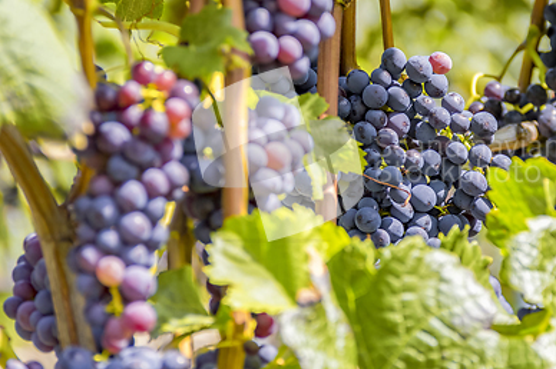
**I want to know how far the bunch of dark grapes @ (131,199) is from the camera. I need it in inches.**
around 19.7 inches

**What's the z-distance of the green grape leaf @ (270,256) from the camera (inches)?**
around 20.9 inches

**Camera distance of the spot at pixel (152,222) (inches)?**
around 20.3 inches

